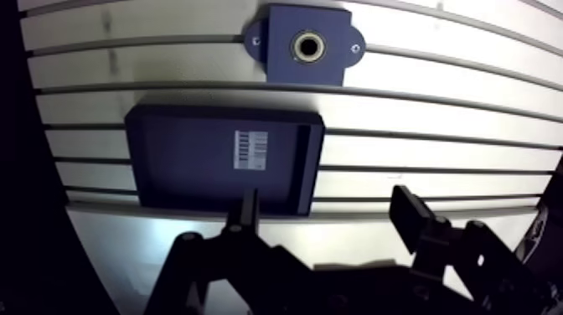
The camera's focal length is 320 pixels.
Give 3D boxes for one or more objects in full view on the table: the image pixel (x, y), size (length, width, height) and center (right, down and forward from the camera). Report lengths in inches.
blue bearing block: [296, 44]; [4.6, 2.9, 1.0]; [0.9, -4.3, 11.5] in

